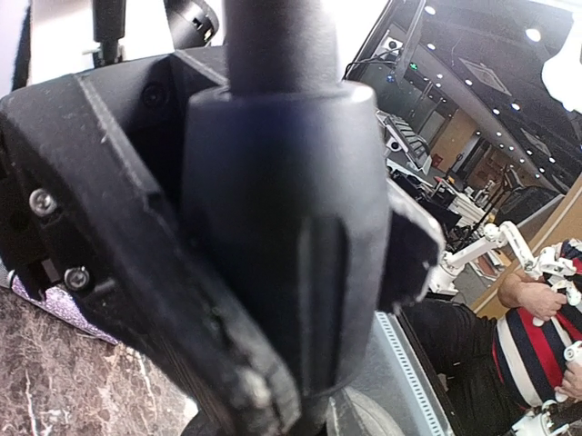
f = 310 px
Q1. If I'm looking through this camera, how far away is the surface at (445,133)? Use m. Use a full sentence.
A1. The depth of the surface at (445,133) is 4.247 m.

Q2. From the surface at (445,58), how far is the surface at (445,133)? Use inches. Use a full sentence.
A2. As the crow flies, the surface at (445,58) to the surface at (445,133) is 47.0 in.

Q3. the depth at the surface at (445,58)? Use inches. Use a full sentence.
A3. In camera coordinates, the surface at (445,58) has a depth of 153.4 in.

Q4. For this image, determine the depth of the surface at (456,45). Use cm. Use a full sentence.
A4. The camera is separated from the surface at (456,45) by 343.7 cm.

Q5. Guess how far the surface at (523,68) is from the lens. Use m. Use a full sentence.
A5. The surface at (523,68) appears at a camera distance of 2.718 m.

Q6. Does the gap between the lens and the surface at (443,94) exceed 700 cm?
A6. nope

